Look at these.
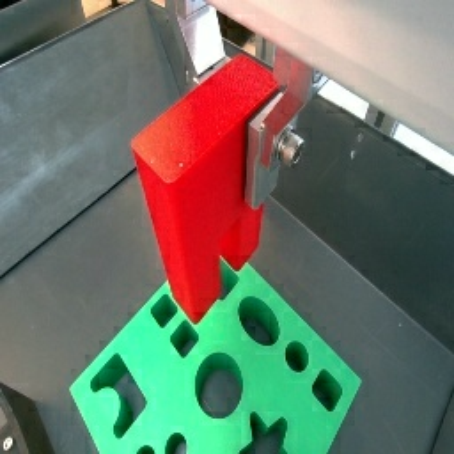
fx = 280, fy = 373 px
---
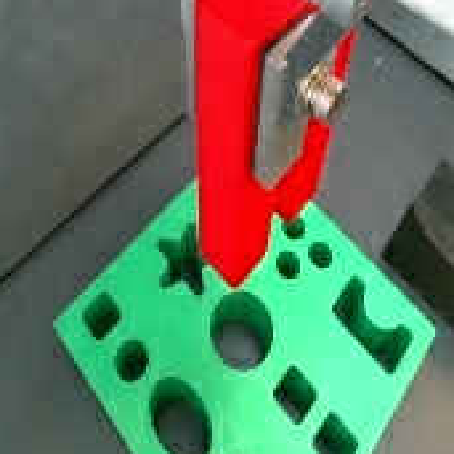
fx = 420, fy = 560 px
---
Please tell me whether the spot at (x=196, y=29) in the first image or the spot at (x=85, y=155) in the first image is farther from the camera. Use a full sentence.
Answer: As for the spot at (x=196, y=29) in the first image and the spot at (x=85, y=155) in the first image, the farther away is the spot at (x=85, y=155) in the first image.
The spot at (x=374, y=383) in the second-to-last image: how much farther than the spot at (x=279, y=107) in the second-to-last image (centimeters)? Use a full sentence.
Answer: The camera's distance to the spot at (x=374, y=383) in the second-to-last image is greater than its distance to the spot at (x=279, y=107) in the second-to-last image by 23.3 cm.
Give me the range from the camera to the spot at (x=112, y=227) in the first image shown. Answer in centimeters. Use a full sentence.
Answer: The depth at the spot at (x=112, y=227) in the first image shown is 46.9 cm.
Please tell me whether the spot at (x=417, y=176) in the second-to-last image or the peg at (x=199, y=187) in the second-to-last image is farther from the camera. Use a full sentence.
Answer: Between the peg at (x=199, y=187) in the second-to-last image and the spot at (x=417, y=176) in the second-to-last image, the one that lies farther from the camera is the spot at (x=417, y=176) in the second-to-last image.
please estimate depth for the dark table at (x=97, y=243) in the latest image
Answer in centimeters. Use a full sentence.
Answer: Seen from the camera, the dark table at (x=97, y=243) in the latest image lies at a depth of 42.6 cm.
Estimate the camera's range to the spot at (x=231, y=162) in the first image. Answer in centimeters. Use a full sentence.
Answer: Seen from the camera, the spot at (x=231, y=162) in the first image lies at a depth of 12.3 cm.
